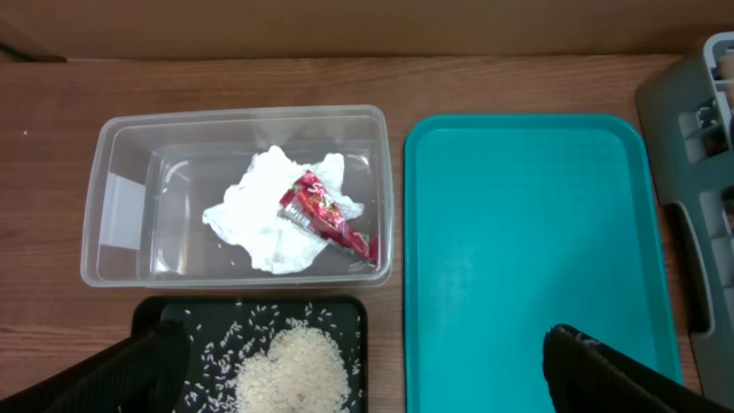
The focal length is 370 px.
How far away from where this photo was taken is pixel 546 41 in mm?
495

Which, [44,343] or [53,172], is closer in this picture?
[44,343]

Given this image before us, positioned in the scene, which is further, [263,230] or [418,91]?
[418,91]

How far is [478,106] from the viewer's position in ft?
1.67

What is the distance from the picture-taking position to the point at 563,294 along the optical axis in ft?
1.47

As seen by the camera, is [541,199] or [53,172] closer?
[541,199]

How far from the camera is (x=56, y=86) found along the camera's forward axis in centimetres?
54.1

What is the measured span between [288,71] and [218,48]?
102 millimetres

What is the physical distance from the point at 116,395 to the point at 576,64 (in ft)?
1.99

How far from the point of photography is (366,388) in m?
0.43

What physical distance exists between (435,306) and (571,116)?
304 mm

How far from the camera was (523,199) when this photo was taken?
0.47m

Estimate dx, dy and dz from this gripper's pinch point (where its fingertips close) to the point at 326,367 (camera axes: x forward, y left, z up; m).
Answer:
(0.341, 0.048, -0.154)

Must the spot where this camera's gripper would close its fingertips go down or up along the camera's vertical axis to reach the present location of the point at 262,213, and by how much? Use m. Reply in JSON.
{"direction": "up", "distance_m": 0.026}

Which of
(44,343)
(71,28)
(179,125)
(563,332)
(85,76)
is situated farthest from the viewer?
(85,76)

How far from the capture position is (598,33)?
1.572 feet

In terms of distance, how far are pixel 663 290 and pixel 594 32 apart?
0.33 meters

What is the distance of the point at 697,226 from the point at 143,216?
0.66 m

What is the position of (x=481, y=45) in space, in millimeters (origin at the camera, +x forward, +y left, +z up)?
(504, -153, 220)

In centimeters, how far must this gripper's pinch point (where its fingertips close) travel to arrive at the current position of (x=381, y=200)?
29.7

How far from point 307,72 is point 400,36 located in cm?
14.0

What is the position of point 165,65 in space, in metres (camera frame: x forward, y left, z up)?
(0.544, 0.298, 0.208)

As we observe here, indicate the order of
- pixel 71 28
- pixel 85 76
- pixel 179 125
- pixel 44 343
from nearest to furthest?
1. pixel 179 125
2. pixel 44 343
3. pixel 71 28
4. pixel 85 76

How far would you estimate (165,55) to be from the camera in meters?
0.54

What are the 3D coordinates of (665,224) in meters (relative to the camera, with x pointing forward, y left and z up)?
(0.458, -0.369, -0.021)

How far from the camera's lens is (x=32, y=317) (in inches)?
18.37

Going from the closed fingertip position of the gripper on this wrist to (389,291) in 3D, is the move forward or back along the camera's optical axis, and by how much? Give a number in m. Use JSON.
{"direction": "forward", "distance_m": 0.361}
